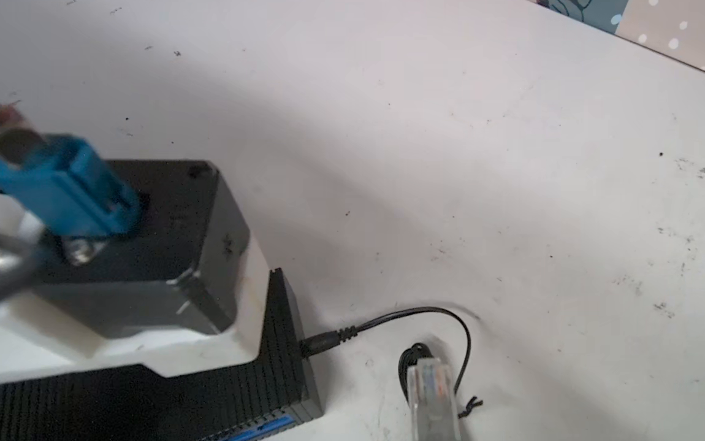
What depth would a depth sensor at the camera report for the plug at <431, 406>? Tell me briefly. Answer: Close to 0.099 m.
How far apart, point to point, are the plug at <431, 406> and point <357, 144>? Tell me briefly. Answer: Just about 0.225 m.
From this vantage point, how far off is point <280, 424>? Tell me briefly. Answer: Approximately 0.186 m.
what is distance of point <583, 7> to the camera
Answer in a sentence. Answer: It's about 0.409 m away.
Give me the direct distance from point <179, 348> to point <407, 260>. Tell me briefly. Answer: Roughly 0.159 m.
What's nearer the camera in this picture, point <179, 348> or point <328, 291>? Answer in a sentence. Answer: Point <179, 348> is nearer the lens.
